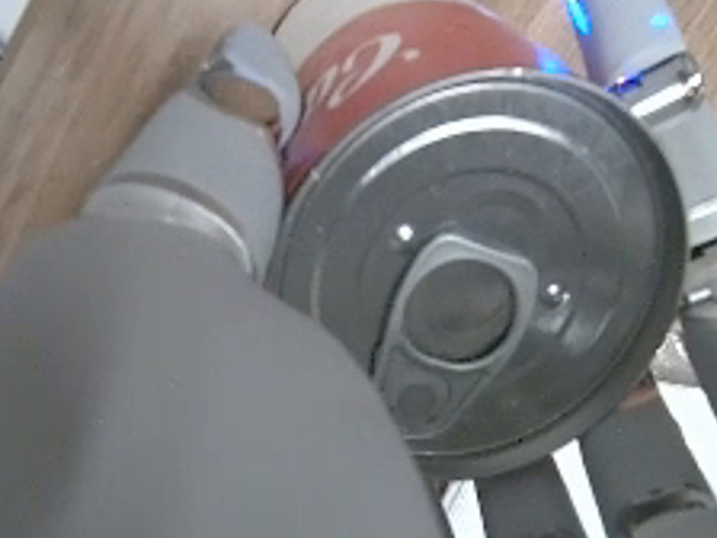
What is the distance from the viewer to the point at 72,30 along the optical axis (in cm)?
18.1

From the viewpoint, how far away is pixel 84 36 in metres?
0.182

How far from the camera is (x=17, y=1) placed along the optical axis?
0.621 metres

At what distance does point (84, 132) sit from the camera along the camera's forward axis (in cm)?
18.8

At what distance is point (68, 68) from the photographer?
18.3cm

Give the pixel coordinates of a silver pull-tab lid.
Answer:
(481, 286)

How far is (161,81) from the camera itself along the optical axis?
0.623 ft

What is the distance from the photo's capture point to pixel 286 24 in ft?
0.617
